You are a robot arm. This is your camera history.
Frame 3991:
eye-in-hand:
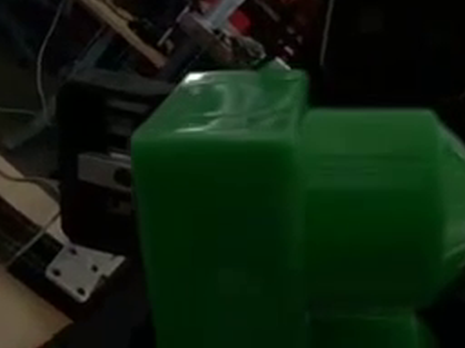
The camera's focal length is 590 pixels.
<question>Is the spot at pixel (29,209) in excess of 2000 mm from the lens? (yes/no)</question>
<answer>no</answer>
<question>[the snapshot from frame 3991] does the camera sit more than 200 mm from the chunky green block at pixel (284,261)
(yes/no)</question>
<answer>no</answer>
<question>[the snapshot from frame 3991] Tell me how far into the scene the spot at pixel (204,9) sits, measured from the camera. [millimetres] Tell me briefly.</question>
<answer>Roughly 2581 mm.</answer>
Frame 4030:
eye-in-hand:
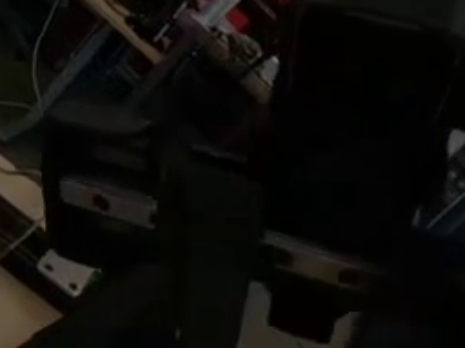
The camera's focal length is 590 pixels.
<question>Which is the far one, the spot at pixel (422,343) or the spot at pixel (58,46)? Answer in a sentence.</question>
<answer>The spot at pixel (58,46), it's more distant.</answer>
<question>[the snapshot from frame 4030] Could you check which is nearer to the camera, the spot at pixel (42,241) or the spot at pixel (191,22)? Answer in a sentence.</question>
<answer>It's the spot at pixel (42,241).</answer>
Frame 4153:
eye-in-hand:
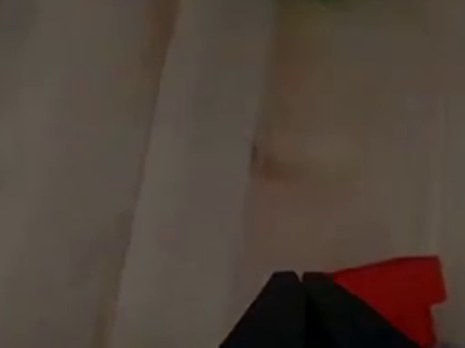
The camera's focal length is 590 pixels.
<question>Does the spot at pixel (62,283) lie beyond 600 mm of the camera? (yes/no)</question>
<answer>no</answer>
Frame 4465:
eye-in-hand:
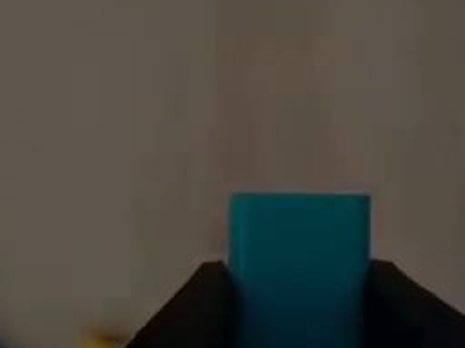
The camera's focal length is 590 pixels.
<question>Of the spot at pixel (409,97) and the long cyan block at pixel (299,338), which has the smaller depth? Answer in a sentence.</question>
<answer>The closer one is the long cyan block at pixel (299,338).</answer>
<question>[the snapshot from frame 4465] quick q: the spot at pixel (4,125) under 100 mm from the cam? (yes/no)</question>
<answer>no</answer>
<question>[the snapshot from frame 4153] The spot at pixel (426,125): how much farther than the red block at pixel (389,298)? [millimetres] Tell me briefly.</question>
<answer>Close to 61 mm.</answer>
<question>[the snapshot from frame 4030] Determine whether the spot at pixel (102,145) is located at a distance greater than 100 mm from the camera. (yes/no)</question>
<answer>yes</answer>
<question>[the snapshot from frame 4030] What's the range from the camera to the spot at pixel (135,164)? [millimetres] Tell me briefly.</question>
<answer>About 189 mm.</answer>
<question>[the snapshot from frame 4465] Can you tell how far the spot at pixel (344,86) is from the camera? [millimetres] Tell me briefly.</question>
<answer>About 212 mm.</answer>
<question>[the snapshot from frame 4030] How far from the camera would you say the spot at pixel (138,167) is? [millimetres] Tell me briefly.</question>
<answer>About 189 mm.</answer>
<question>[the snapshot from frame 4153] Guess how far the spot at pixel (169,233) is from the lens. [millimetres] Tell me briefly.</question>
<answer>Around 256 mm.</answer>
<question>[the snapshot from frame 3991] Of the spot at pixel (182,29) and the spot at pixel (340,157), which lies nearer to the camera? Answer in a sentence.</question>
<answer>It's the spot at pixel (340,157).</answer>
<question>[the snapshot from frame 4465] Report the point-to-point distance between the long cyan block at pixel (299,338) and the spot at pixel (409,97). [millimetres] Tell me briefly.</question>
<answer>Looks like 140 mm.</answer>
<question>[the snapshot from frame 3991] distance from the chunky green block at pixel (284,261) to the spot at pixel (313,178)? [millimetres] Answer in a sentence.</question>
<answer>It comes to 11 mm.</answer>
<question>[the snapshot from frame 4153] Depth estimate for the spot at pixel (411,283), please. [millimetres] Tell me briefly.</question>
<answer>Close to 232 mm.</answer>
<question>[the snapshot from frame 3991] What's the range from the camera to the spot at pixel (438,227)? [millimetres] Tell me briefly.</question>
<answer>Looks like 73 mm.</answer>
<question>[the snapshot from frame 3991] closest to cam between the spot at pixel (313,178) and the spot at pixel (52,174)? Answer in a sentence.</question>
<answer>The nearer one is the spot at pixel (313,178).</answer>
